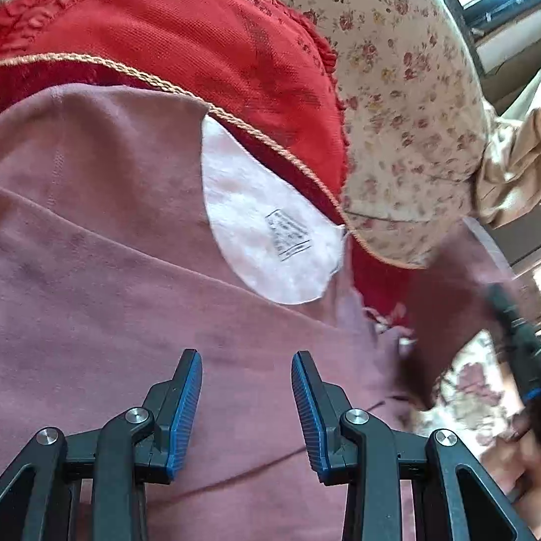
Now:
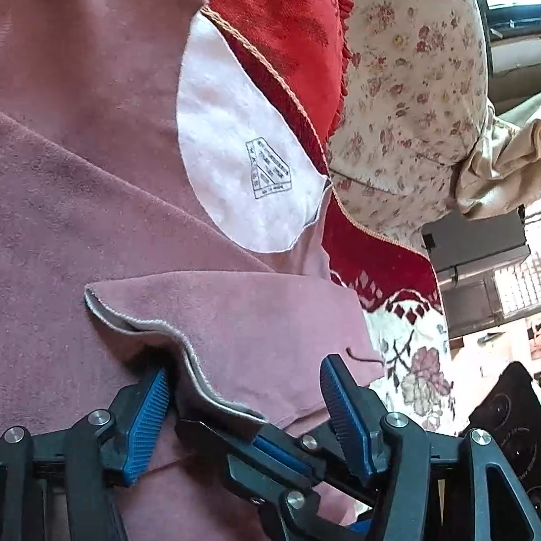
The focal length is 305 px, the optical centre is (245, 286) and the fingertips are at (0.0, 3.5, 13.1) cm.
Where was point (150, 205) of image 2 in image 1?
[198, 282]
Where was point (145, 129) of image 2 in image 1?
[186, 224]
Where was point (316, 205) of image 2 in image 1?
[338, 254]
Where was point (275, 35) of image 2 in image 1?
[273, 112]
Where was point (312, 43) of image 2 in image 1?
[307, 109]
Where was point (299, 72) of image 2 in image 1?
[301, 139]
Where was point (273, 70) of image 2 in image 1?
[277, 146]
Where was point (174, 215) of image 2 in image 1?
[219, 287]
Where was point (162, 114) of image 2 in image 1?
[196, 209]
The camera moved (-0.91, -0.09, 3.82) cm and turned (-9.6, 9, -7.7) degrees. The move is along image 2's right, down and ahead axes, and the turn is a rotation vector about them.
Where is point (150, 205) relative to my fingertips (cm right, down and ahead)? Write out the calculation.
In image 1: (198, 282)
Lens distortion: too large to triangulate
Depth ≈ 12.5 cm
Right of the camera ≈ -4.2 cm
Down from the camera ≈ -3.5 cm
Offset = (right, down, depth) - fingertips = (-4.2, -3.5, 12.5) - (0.0, 3.5, 13.1) = (-4.2, -7.0, -0.6) cm
Between the fingers? no
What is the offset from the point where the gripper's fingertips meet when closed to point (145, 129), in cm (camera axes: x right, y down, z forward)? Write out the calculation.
In image 1: (186, 224)
Lens distortion: too large to triangulate
Depth ≈ 11.2 cm
Right of the camera ≈ -4.3 cm
Down from the camera ≈ -6.7 cm
Offset = (right, down, depth) - fingertips = (-4.3, -6.7, 11.2) - (0.0, 3.5, 13.1) = (-4.3, -10.2, -1.9) cm
Between the fingers? no
